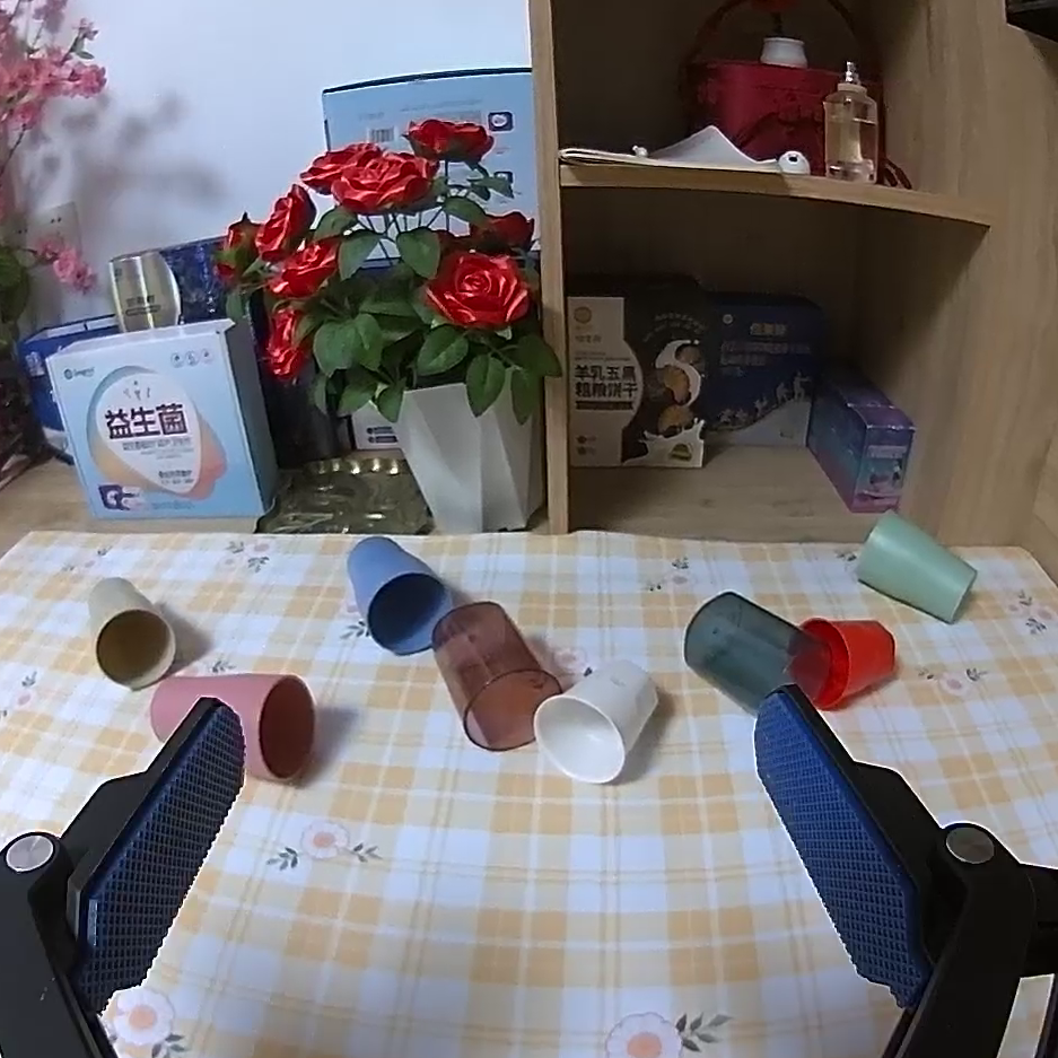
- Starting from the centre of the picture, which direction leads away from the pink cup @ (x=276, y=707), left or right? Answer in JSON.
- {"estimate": "right"}
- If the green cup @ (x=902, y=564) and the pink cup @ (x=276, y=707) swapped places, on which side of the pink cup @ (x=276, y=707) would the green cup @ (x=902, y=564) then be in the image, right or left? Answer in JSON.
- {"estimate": "left"}
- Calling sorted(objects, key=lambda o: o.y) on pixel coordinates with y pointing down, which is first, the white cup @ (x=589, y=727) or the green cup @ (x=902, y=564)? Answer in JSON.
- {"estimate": "the green cup"}
